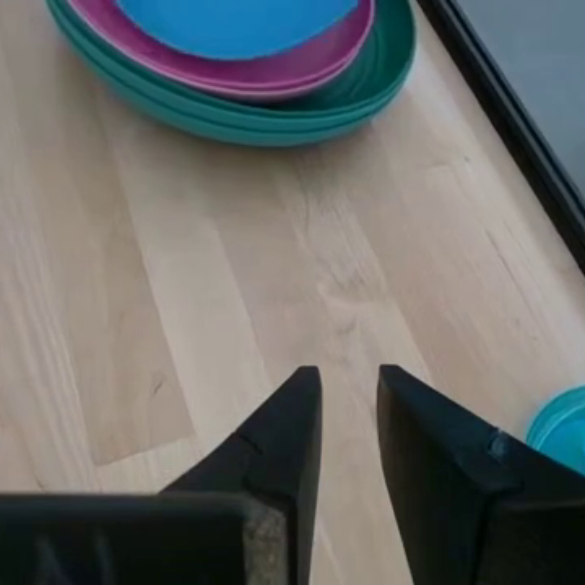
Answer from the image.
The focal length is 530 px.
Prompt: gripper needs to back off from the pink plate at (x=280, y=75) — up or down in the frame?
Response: Down.

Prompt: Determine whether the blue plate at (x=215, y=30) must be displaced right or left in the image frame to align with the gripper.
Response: Right.

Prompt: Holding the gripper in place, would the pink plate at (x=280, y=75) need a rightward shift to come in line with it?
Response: Yes.

